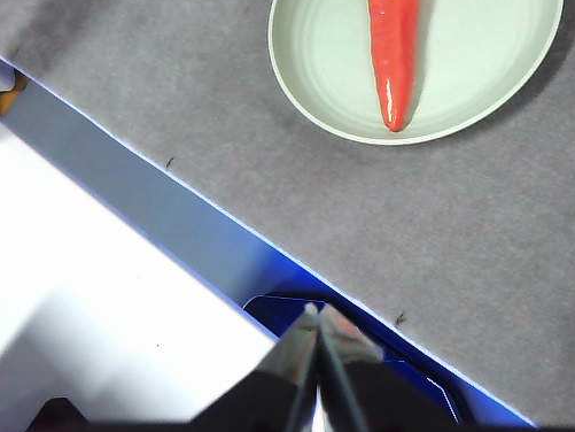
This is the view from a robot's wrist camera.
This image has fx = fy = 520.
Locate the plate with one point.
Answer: (484, 51)
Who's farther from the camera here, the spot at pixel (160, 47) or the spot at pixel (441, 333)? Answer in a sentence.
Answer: Checking the spot at pixel (160, 47) against the spot at pixel (441, 333), the farther from the camera turns out to be the spot at pixel (160, 47).
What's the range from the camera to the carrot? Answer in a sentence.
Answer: The image puts the carrot at a depth of 350 millimetres.
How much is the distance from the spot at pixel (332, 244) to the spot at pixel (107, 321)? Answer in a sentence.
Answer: The Euclidean distance from the spot at pixel (332, 244) to the spot at pixel (107, 321) measures 183 millimetres.
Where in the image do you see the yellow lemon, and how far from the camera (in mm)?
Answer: I can't see the yellow lemon here.
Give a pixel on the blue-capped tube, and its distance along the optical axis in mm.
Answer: The camera can't see the blue-capped tube from here.
